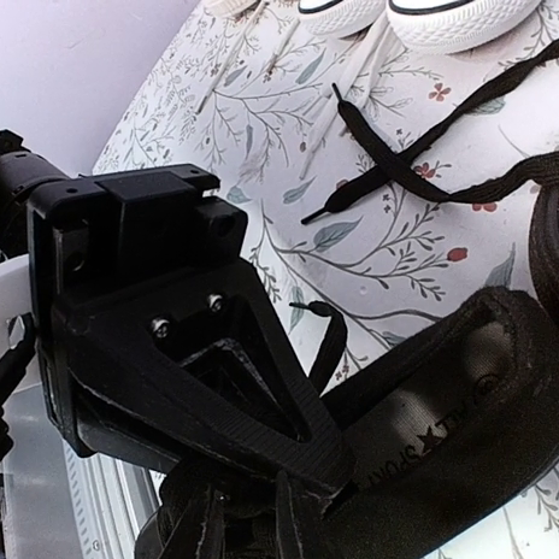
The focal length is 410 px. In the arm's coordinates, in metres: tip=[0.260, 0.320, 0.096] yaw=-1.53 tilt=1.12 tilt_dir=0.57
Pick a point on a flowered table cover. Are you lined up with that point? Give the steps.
Flowered table cover: at (398, 259)
Going straight down, the gripper lands at: (407, 474)
Offset right in the picture ≈ 0.011 m (as if seen from straight overhead; perspective puts the point's pixel left of the landing spot)
Offset up in the picture ≈ 0.096 m
Picture right, in the arm's axes = (cos(yaw), sin(yaw)) = (cos(-1.53), sin(-1.53)) = (0.041, -0.999)
Picture up, in the arm's axes = (-sin(yaw), cos(yaw)) = (0.999, 0.041)
Move = offset right × picture right + offset up × picture up = 0.011 × (0.041, -0.999) + 0.096 × (0.999, 0.041) = (0.096, -0.007) m
Target = tip + move = (0.260, 0.320) + (0.096, -0.007) = (0.356, 0.313) m
Length of the move = √(0.096² + (-0.007)²) = 0.096 m
Lined up (within 0.02 m)? 0.096 ≥ 0.02, so no
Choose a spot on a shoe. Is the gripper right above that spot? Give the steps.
Shoe: at (431, 27)
Going straight down, the gripper lands at: (407, 474)
Offset right in the picture ≈ 0.078 m
Offset up in the picture ≈ 0.177 m
Picture right, in the arm's axes = (cos(yaw), sin(yaw)) = (cos(-1.53), sin(-1.53)) = (0.041, -0.999)
Picture up, in the arm's axes = (-sin(yaw), cos(yaw)) = (0.999, 0.041)
Move = offset right × picture right + offset up × picture up = 0.078 × (0.041, -0.999) + 0.177 × (0.999, 0.041) = (0.180, -0.071) m
Target = tip + move = (0.260, 0.320) + (0.180, -0.071) = (0.440, 0.249) m
Length of the move = √(0.180² + (-0.071)²) = 0.193 m
Lined up (within 0.02 m)? 0.193 ≥ 0.02, so no
